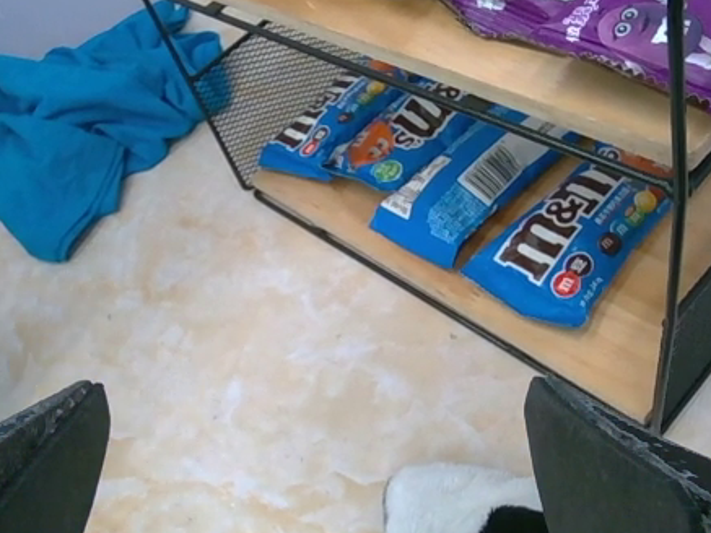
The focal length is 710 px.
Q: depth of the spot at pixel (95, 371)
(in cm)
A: 42.5 cm
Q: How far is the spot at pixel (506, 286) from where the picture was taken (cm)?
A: 34.4 cm
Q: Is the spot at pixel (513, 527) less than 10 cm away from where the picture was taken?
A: no
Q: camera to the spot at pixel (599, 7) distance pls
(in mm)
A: 202 mm
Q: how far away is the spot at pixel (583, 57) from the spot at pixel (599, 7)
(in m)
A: 0.022 m
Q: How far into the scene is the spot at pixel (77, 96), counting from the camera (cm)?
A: 50.3 cm
